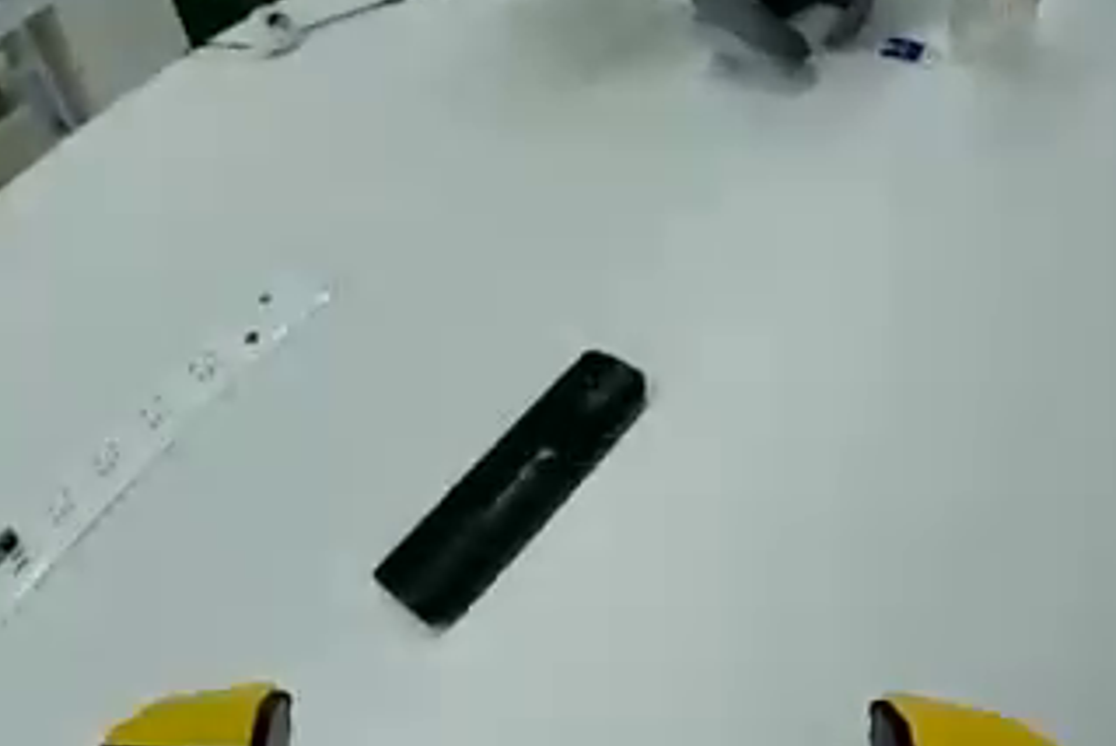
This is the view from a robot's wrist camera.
Give me the range from the camera to the white power strip. A rough figure will do.

38 centimetres.

Estimate depth: the black remote located at (526, 478). A rough figure will do.

Somewhere near 32 centimetres.

width of the black remote located at (526, 478)? A rough figure will do.

That'd be about 4 centimetres.

